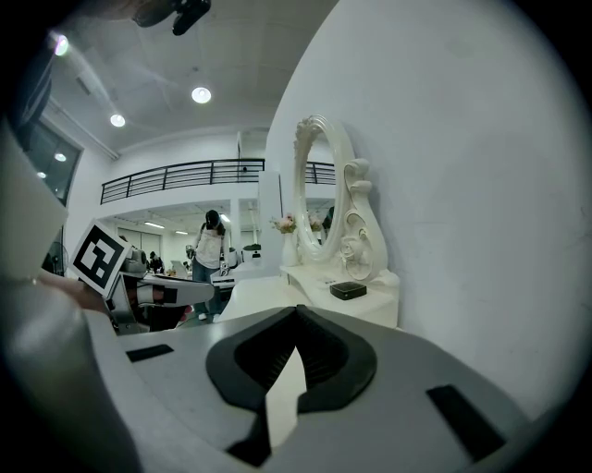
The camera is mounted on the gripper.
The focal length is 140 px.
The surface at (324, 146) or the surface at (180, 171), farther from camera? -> surface at (180, 171)
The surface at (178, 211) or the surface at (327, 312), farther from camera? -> surface at (178, 211)
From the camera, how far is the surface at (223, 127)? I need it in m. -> 3.65
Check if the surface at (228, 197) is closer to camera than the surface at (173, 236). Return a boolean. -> true
